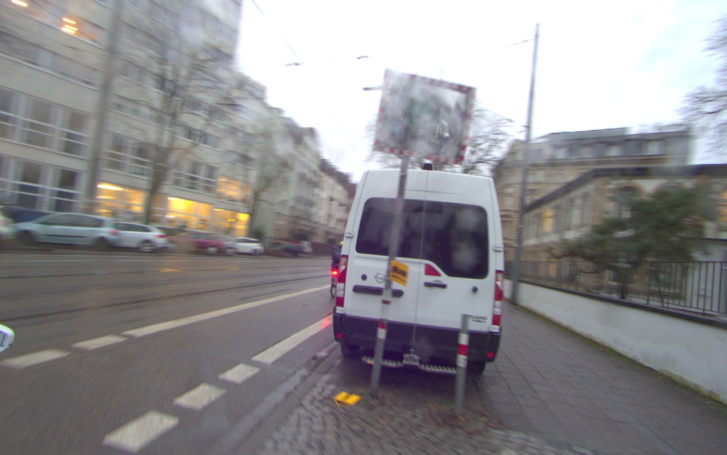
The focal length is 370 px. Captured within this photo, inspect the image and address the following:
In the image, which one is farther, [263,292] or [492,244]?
[263,292]

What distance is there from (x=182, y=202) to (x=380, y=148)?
37.0 meters

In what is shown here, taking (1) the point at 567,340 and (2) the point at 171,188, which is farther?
(2) the point at 171,188

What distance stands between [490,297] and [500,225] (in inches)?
32.5

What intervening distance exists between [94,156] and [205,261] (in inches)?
543

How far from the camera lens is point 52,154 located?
23.4m

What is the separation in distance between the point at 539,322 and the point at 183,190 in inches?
1353

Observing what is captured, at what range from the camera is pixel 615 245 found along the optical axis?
16.5 meters

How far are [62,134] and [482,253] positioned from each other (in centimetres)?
2919

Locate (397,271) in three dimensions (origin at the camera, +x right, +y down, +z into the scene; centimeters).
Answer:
(32, 32, 378)

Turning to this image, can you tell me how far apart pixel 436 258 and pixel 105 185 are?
37.9m

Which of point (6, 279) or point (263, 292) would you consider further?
point (263, 292)

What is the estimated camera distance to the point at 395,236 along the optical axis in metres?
4.41

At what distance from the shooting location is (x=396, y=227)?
14.3ft

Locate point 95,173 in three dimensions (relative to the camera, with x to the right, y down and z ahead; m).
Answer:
(-21.02, -4.84, 29.18)

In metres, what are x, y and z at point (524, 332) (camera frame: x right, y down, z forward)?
(3.65, 2.10, 8.58)

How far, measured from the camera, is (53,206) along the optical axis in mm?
23812

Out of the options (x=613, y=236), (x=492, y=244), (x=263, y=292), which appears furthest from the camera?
(x=613, y=236)

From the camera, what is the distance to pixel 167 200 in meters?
33.2

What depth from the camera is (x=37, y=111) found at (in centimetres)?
2585

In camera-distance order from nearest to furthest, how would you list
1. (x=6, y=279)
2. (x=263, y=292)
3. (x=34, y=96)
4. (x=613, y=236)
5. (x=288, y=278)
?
1. (x=6, y=279)
2. (x=263, y=292)
3. (x=288, y=278)
4. (x=613, y=236)
5. (x=34, y=96)

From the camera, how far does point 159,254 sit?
66.2 feet

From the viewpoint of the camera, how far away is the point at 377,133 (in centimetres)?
334
